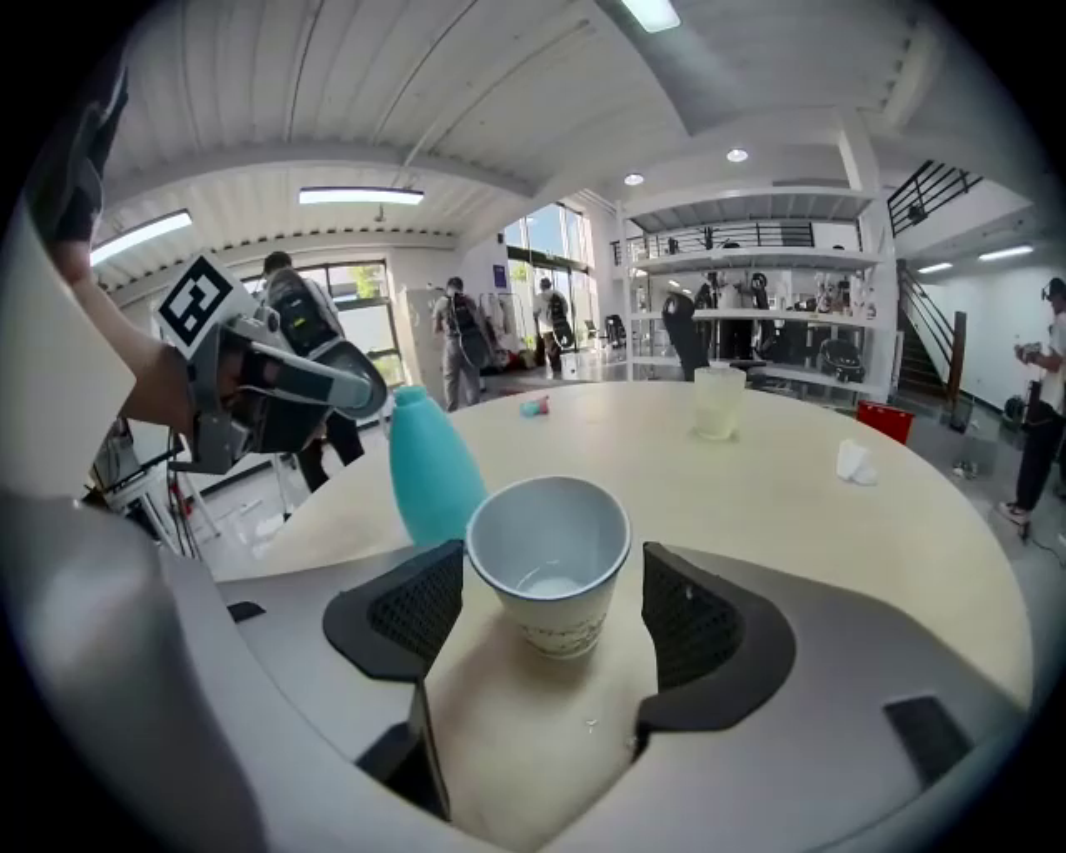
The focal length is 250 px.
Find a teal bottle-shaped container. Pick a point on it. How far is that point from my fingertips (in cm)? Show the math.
Where the fingertips would meet: pixel (528, 542), depth ≈ 10.7 cm
Teal bottle-shaped container: pixel (428, 467), depth ≈ 17.5 cm
Forward = object depth - fingertip depth = 17.5 - 10.7 = 6.8 cm
Right of the fingertips ≈ -7.8 cm
Down from the fingertips ≈ -2.1 cm
Straight-line distance = √(forward² + right² + down²) = √(6.8² + (-7.8)² + (-2.1)²) = 10.6 cm
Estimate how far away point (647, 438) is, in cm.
37.5
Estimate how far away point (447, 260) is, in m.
3.808
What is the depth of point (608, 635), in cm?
12.2
